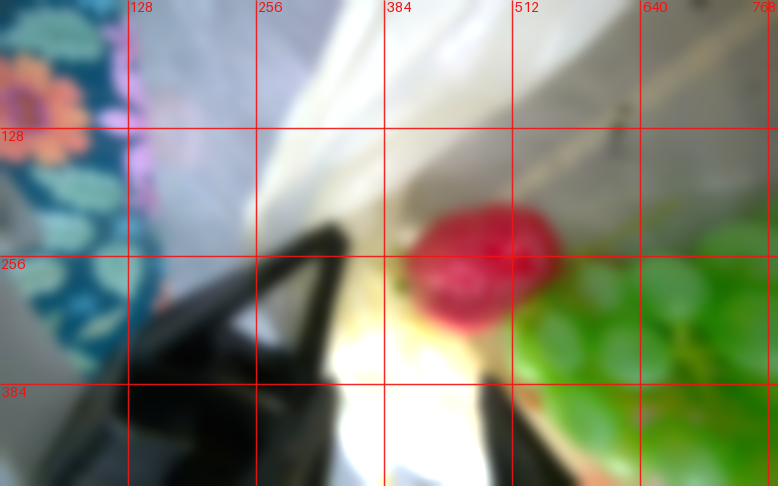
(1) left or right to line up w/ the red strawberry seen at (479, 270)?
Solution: Easy: right.
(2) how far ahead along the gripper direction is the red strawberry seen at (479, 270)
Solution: It's 2.3 centimeters.
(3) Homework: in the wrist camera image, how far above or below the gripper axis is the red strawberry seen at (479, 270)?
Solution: Shift 3.1 centimeters up to line up.
